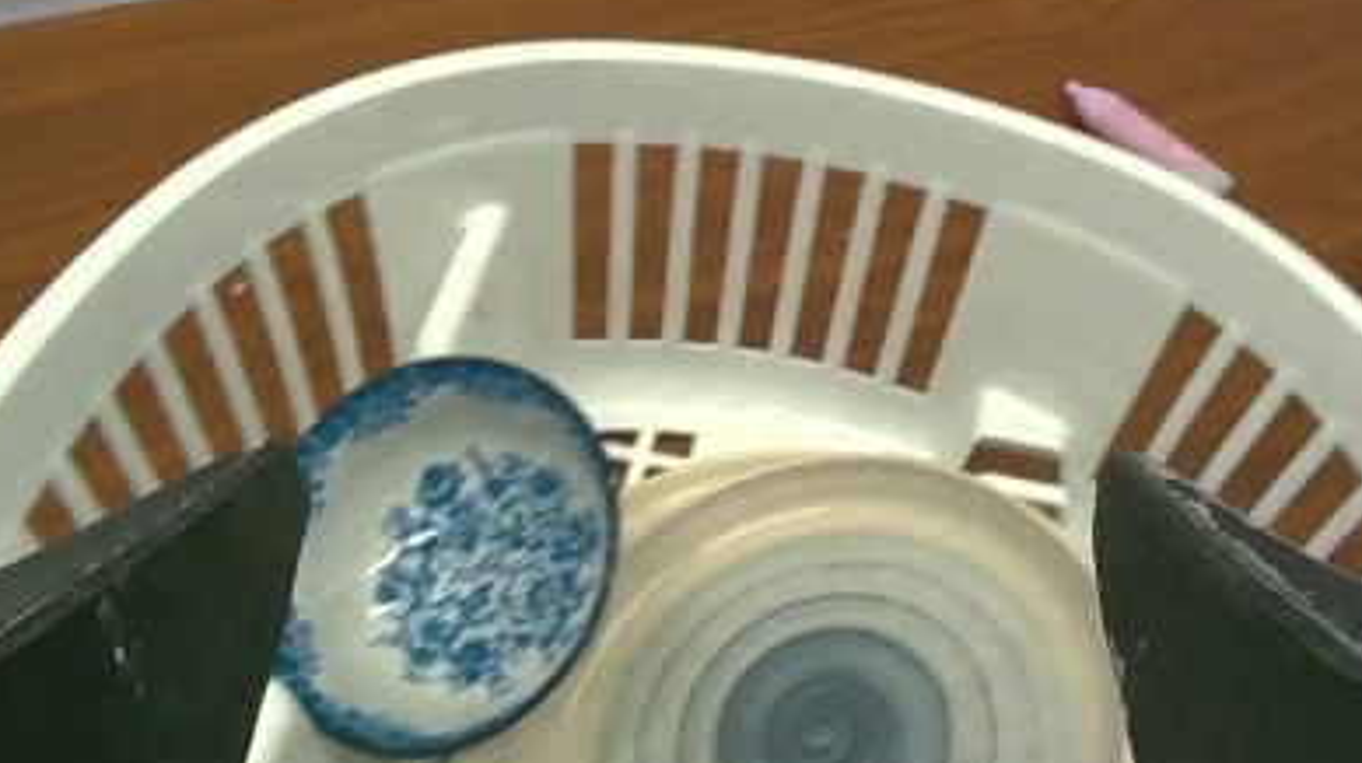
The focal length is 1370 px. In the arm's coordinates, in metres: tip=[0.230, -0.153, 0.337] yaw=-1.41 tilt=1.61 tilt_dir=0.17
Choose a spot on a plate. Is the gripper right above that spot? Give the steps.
Plate: pixel (460, 544)
Spot straight below the gripper: below the image
Error right in the image ≈ -0.063 m
Error up in the image ≈ 0.159 m
Image right, in the arm's axes = (cos(yaw), sin(yaw)) = (cos(-1.41), sin(-1.41)) = (0.160, -0.987)
Image up, in the arm's axes = (-sin(yaw), cos(yaw)) = (0.987, 0.160)
Move = error right × image right + error up × image up = -0.063 × (0.160, -0.987) + 0.159 × (0.987, 0.160) = (0.147, 0.088) m
New position = tip + move = (0.230, -0.153) + (0.147, 0.088) = (0.377, -0.065) m
Distance to move = √(0.147² + 0.088²) = 0.171 m
Lined up (within 0.02 m)? 0.171 ≥ 0.02, so no
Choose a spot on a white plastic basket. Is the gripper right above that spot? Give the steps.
White plastic basket: pixel (992, 292)
Spot straight below the gripper: below the image
Error right in the image ≈ 0.115 m
Error up in the image ≈ 0.248 m
Image right, in the arm's axes = (cos(yaw), sin(yaw)) = (cos(-1.41), sin(-1.41)) = (0.160, -0.987)
Image up, in the arm's axes = (-sin(yaw), cos(yaw)) = (0.987, 0.160)
Move = error right × image right + error up × image up = 0.115 × (0.160, -0.987) + 0.248 × (0.987, 0.160) = (0.263, -0.074) m
New position = tip + move = (0.230, -0.153) + (0.263, -0.074) = (0.493, -0.227) m
Distance to move = √(0.263² + (-0.074)²) = 0.273 m
Lined up (within 0.02 m)? 0.273 ≥ 0.02, so no
